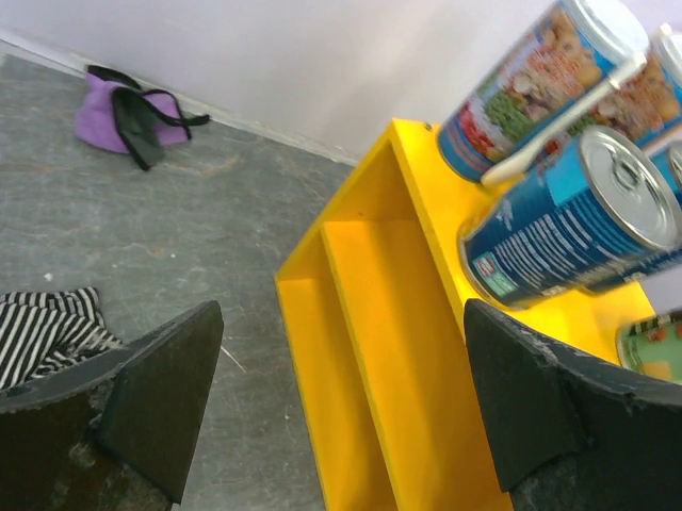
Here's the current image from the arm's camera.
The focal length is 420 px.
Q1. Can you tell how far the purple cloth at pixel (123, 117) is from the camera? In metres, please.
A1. 0.54

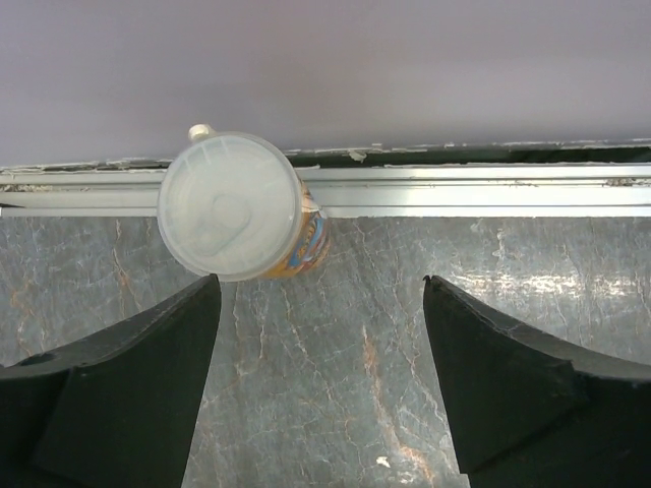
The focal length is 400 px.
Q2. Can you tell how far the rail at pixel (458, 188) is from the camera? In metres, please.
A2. 0.35

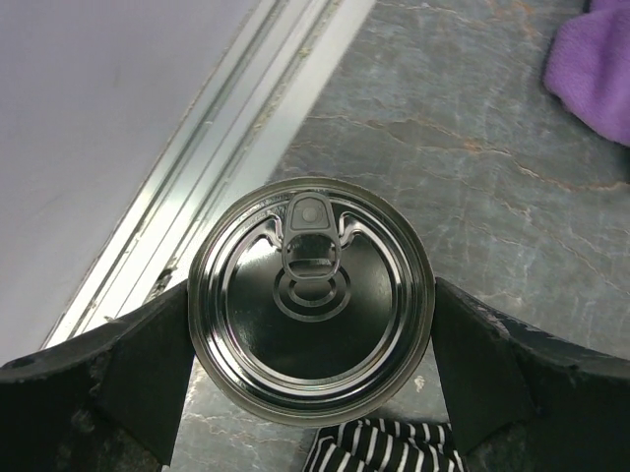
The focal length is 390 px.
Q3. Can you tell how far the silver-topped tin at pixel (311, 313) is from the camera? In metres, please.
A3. 0.13

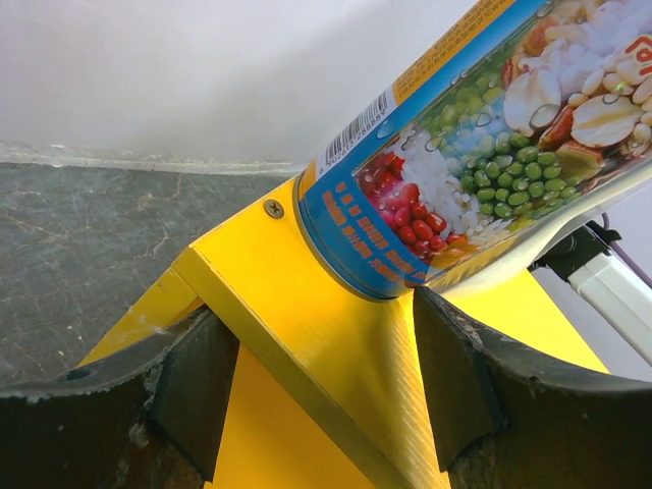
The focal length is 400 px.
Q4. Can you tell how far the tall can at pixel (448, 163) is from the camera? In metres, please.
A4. 0.11

